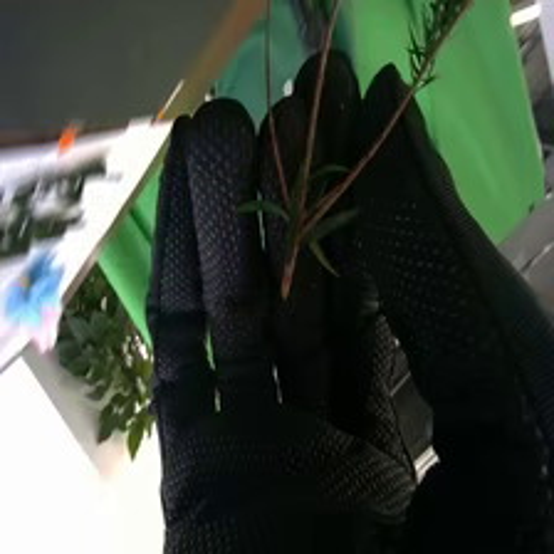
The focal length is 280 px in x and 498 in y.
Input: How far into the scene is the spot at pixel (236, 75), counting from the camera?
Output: 0.79 m.
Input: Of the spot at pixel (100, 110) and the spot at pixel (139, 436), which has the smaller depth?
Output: The spot at pixel (100, 110).
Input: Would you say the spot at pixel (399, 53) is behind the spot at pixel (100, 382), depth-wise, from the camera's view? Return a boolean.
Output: False
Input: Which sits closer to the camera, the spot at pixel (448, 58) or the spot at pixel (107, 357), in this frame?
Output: The spot at pixel (448, 58).
